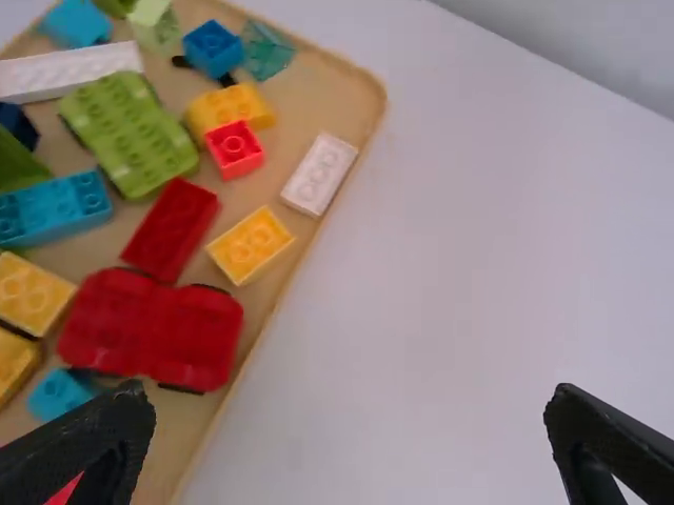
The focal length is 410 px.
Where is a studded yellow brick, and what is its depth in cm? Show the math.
Location: (250, 244)
Endpoints: (221, 269), (279, 220)
Apparent span = √((279 − 221)² + (269 − 220)²) = 76 px
Physical span ≈ 4.8 cm
Depth = focal length × physical span / apparent span = 410 × 4.8 / 76 = 25.9 cm
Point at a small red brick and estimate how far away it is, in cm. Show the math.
Location: (234, 149)
Endpoints: (223, 126), (247, 173)
Apparent span = √((247 − 223)² + (173 − 126)²) = 53 px
Physical span ≈ 3.7 cm
Depth = focal length × physical span / apparent span = 410 × 3.7 / 53 = 28.6 cm
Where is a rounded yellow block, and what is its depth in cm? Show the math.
Location: (230, 108)
Endpoints: (187, 124), (265, 101)
Apparent span = √((265 − 187)² + (124 − 101)²) = 81 px
Physical span ≈ 5.8 cm
Depth = focal length × physical span / apparent span = 410 × 5.8 / 81 = 29.4 cm
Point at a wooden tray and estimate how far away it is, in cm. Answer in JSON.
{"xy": [368, 93], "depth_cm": 34.5}
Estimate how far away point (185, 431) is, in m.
0.239
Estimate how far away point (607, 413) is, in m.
0.075
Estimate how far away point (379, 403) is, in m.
0.266
